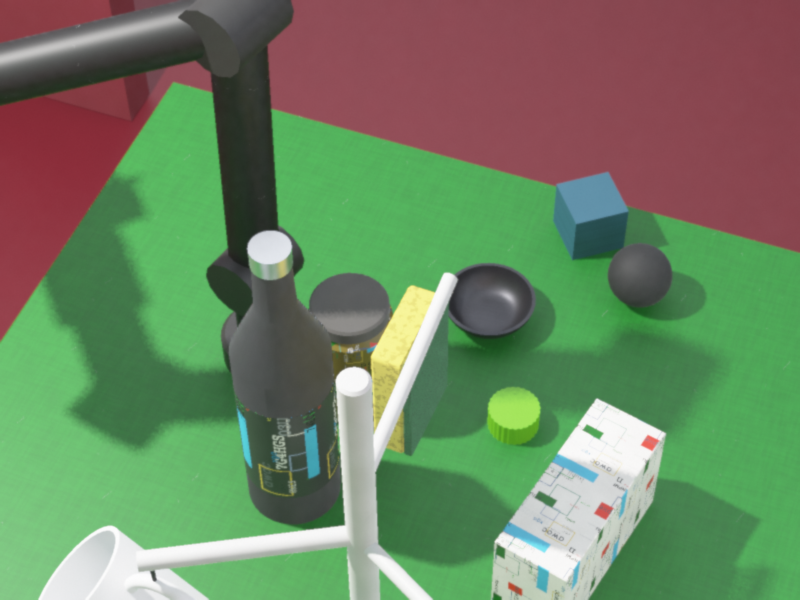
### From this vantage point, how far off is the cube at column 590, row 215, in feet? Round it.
The cube at column 590, row 215 sits about 5 feet away.

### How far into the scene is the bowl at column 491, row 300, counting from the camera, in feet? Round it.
Approximately 5 feet.

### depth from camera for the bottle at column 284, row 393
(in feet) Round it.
About 4 feet from the camera.

